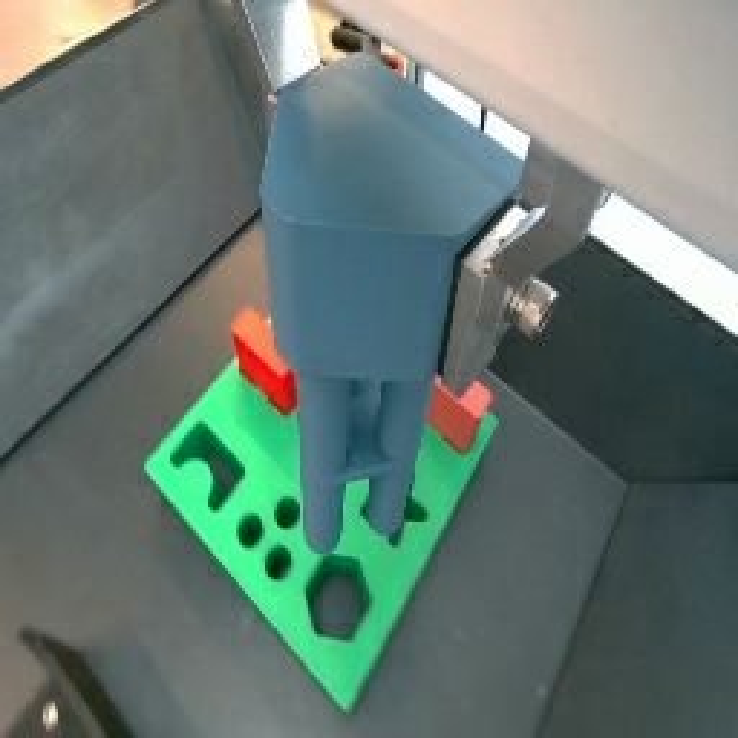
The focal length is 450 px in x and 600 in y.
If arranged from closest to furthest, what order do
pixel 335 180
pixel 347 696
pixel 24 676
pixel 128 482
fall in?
pixel 335 180 → pixel 347 696 → pixel 24 676 → pixel 128 482

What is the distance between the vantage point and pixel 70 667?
333mm

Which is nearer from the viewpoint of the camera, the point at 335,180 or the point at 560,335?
the point at 335,180

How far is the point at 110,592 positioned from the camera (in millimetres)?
396

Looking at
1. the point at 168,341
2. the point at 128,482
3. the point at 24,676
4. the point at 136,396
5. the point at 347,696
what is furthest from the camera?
the point at 168,341

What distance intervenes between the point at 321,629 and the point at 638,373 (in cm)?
33.3

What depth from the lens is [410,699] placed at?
0.37m

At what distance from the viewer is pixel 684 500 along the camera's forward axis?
0.41m

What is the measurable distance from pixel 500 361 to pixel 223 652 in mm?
350

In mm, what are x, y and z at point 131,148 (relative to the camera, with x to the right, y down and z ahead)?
(-259, -187, 504)

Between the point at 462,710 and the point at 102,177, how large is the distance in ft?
1.75

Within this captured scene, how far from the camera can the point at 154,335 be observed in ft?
1.67

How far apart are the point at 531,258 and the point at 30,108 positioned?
0.54 m

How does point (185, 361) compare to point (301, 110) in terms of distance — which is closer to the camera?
point (301, 110)

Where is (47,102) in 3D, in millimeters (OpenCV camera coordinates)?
(-324, -207, 461)

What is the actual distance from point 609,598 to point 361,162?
15.74 inches

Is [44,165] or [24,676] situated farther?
[44,165]

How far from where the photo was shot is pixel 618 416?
0.44 meters

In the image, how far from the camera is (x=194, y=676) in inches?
14.61

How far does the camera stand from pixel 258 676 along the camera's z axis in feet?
1.22

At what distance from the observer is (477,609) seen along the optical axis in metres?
0.40

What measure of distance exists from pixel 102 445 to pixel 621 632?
1.626 feet

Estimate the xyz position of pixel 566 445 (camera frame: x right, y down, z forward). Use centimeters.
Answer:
(21.7, 6.0, 47.2)
